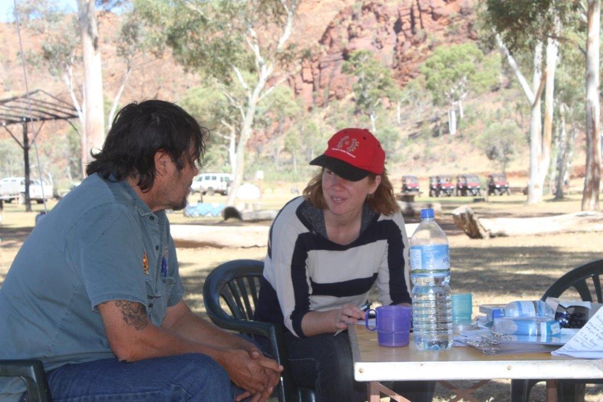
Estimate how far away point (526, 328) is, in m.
2.363
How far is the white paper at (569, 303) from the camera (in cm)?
265.0
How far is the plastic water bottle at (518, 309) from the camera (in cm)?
250.4
